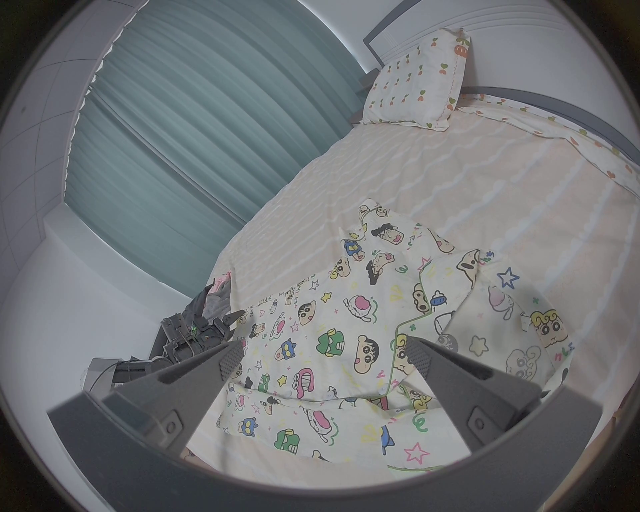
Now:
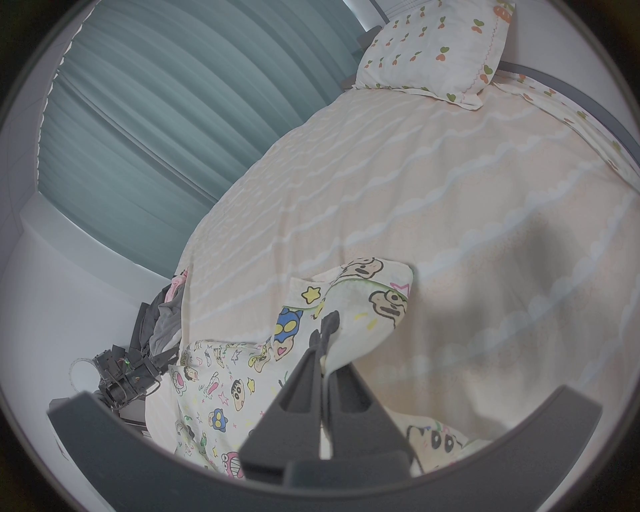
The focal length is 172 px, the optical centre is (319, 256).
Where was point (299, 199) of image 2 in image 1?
[338, 198]
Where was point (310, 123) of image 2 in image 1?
[330, 152]
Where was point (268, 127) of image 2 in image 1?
[290, 157]
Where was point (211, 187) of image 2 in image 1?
[240, 209]
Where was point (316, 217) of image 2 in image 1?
[354, 204]
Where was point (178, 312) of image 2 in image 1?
[226, 299]
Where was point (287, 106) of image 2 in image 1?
[306, 140]
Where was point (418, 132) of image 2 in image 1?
[409, 150]
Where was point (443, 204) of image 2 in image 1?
[423, 181]
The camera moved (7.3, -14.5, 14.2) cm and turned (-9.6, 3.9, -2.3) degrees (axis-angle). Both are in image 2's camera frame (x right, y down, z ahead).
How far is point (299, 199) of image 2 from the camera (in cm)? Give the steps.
In image 1: (338, 198)
Lens distortion: small
Without the rotation = (338, 198) rotated by (9.6, -3.9, 2.3) degrees = (330, 165)
Disparity in y = 165 − 199 = -34 px
Pixels from centre = 165 − 256 = -91 px
Depth = (focal length × move down − pixels from centre × move ahead) / disparity = (172 × (-14.5) − (-91) × 14.2) / (-34) = (-2494 − (-1292.2)) / (-34) = -1201.8 / (-34) = 35.3 cm
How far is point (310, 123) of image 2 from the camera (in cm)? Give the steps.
In image 1: (330, 152)
Lens distortion: too large to triangulate
Depth ≈ 67.2 cm
